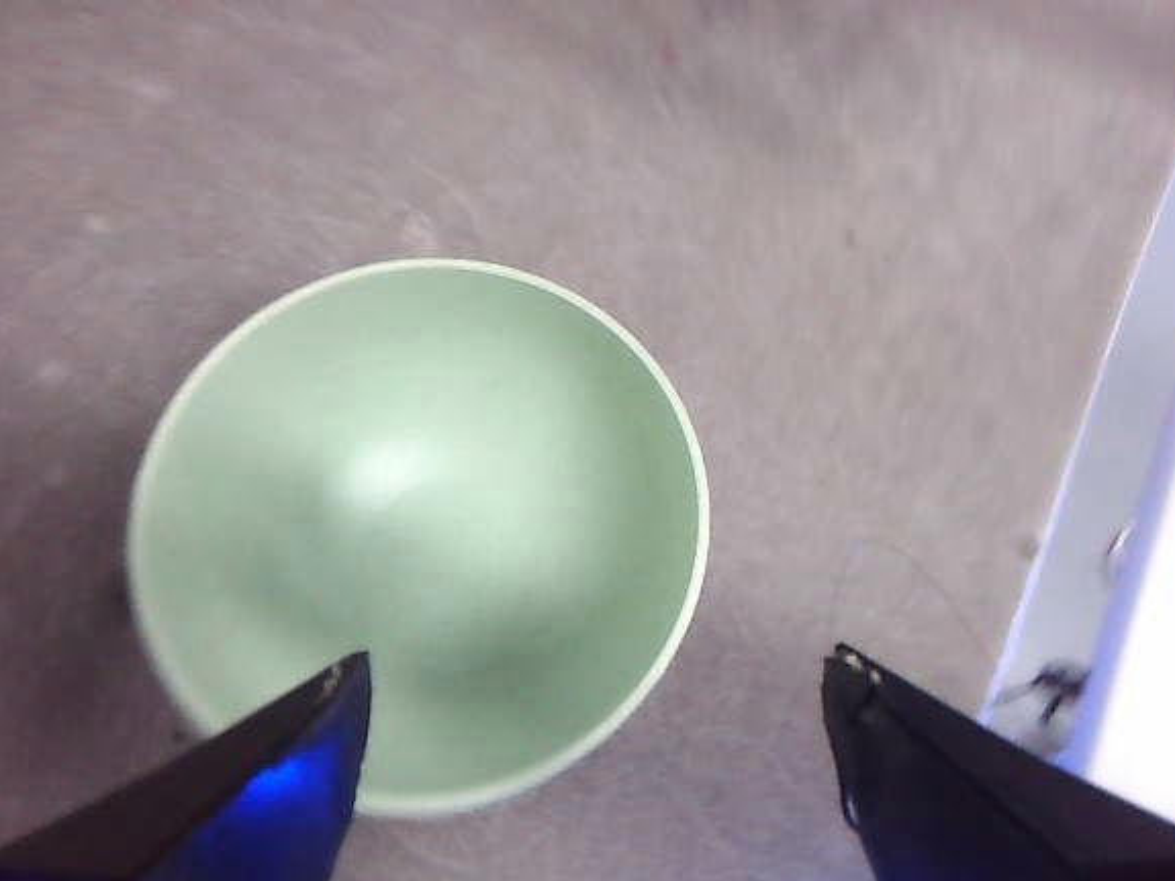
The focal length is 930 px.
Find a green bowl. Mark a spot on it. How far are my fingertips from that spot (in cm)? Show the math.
Where the fingertips would meet: at (599, 679), depth ≈ 13.3 cm
Green bowl: at (432, 469), depth ≈ 34.3 cm
Forward = object depth − fingertip depth = 34.3 − 13.3 = 21.0 cm
Right of the fingertips ≈ -6.2 cm
Down from the fingertips ≈ -3.6 cm
Straight-line distance = √(forward² + right² + down²) = √(21.0² + (-6.2)² + (-3.6)²) = 22.2 cm
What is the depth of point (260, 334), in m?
0.268
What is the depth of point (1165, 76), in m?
0.490
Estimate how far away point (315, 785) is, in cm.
8.7
